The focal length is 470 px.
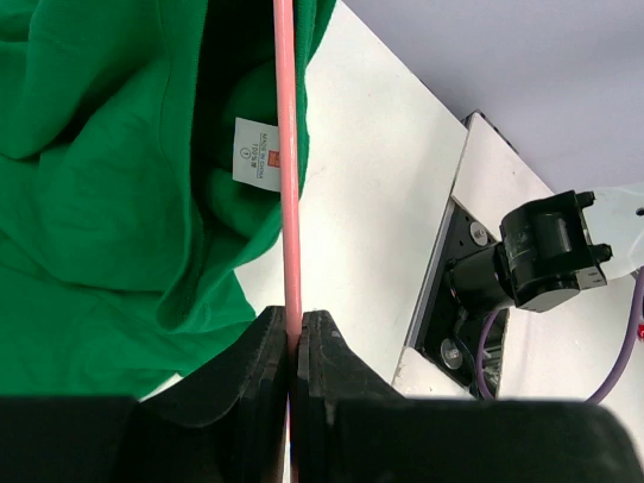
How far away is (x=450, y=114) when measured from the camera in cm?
62.0

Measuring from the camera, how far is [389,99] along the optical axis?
1.802 feet

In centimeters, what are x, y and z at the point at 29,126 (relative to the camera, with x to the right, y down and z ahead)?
(-15.3, -6.0, 24.1)

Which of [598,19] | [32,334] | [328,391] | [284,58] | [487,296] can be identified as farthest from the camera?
[598,19]

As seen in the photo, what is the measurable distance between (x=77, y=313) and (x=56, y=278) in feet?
0.07

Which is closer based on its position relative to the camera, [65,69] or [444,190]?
[65,69]

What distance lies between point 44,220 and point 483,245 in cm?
43.8

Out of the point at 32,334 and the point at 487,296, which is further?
the point at 487,296

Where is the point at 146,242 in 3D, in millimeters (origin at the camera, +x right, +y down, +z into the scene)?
(-101, 0, 264)

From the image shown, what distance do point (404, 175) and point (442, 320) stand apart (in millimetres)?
163

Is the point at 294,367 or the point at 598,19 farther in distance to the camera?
the point at 598,19

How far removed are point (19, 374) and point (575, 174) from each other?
71.0 centimetres

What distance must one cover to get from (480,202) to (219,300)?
39.4 cm

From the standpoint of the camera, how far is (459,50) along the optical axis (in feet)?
2.03

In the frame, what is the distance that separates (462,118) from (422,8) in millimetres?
160

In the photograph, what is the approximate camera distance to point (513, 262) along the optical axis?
40.0 centimetres

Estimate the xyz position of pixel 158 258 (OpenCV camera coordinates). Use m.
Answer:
(-0.096, 0.010, 0.270)

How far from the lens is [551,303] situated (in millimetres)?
397

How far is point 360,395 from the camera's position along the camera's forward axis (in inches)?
3.03

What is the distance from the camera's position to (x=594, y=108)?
610 mm

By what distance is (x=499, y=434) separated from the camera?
31 mm

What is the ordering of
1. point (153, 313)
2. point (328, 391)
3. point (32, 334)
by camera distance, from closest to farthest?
point (328, 391) < point (32, 334) < point (153, 313)

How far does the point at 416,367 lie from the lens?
16.26 inches
